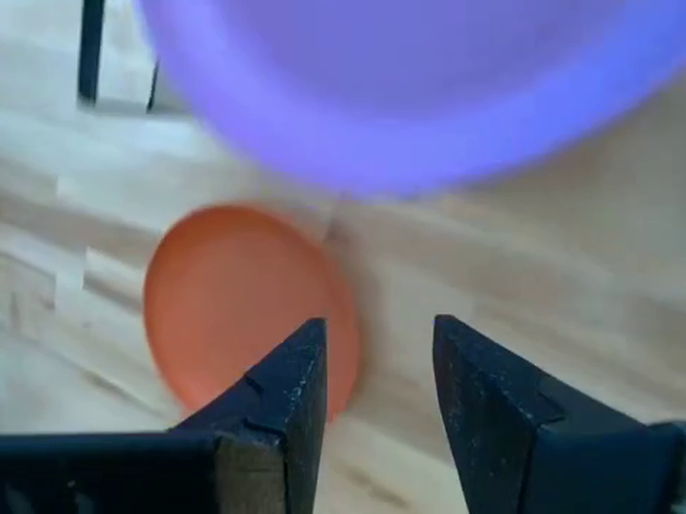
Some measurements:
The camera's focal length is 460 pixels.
How much distance separates the camera from the spot at pixel (179,276)? A rough figure will do.
Answer: 0.39 m
closer one? the spot at pixel (20,324) / the spot at pixel (435,401)
Answer: the spot at pixel (435,401)
which is nearer, the spot at pixel (122,273) or the spot at pixel (588,331)
Answer: the spot at pixel (588,331)
Is the spot at pixel (506,291) more distant from the camera than 0.1 m? Answer yes or no.
Answer: yes
How far is the spot at pixel (56,334) from me, looking through this camera? A rough figure will do.
Answer: 0.50 m
In the actual world, the spot at pixel (56,334) is how far from the spot at pixel (506,291)? A rough figure will do.
Answer: 0.47 m
What's the distance between the spot at pixel (435,401) and the spot at pixel (122,273)? A rough figure will do.
Answer: 0.31 m
